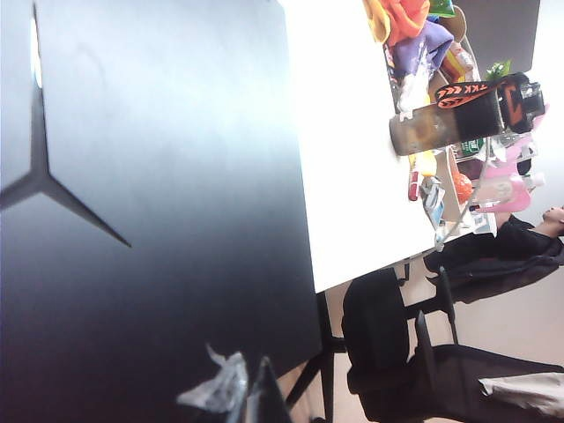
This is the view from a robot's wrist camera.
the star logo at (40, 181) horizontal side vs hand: Left.
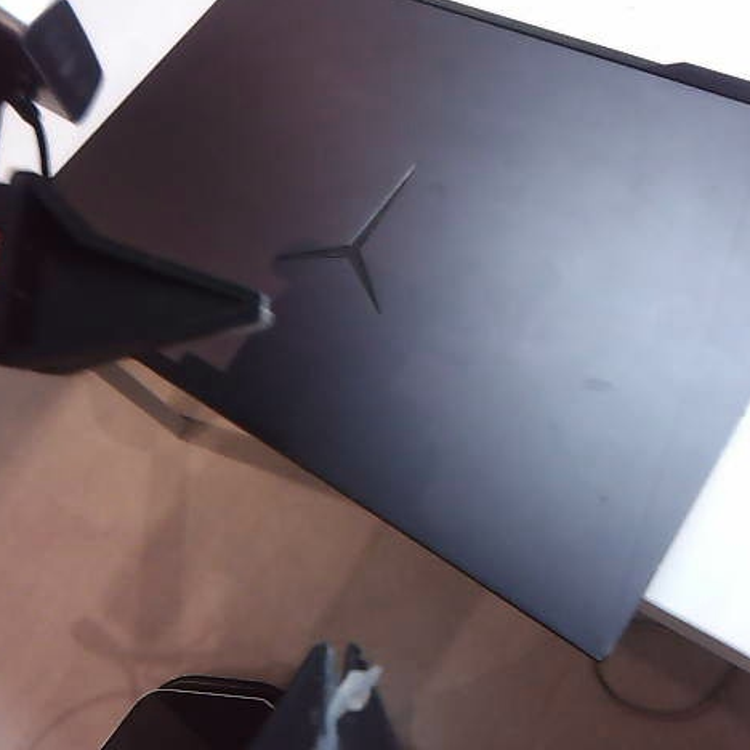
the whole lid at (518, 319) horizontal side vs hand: Right.
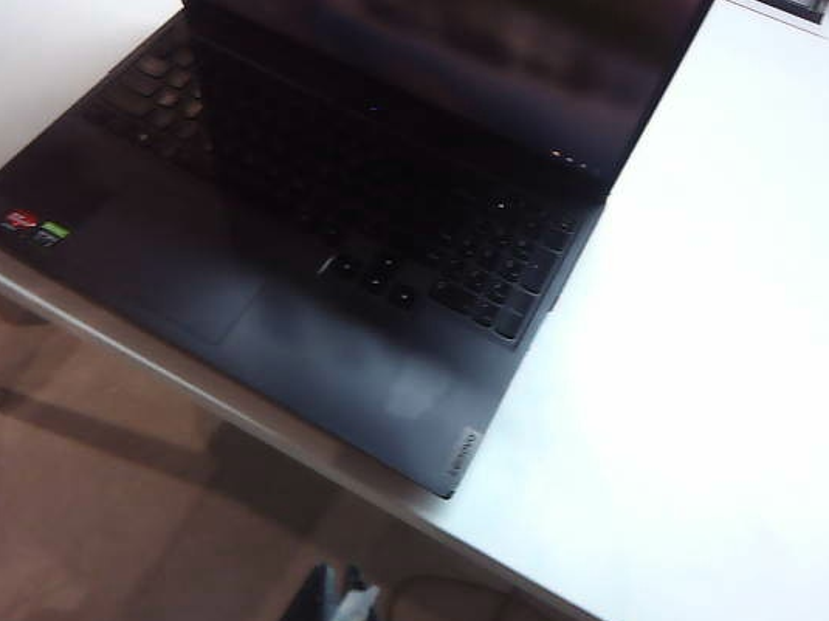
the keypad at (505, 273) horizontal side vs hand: Right.
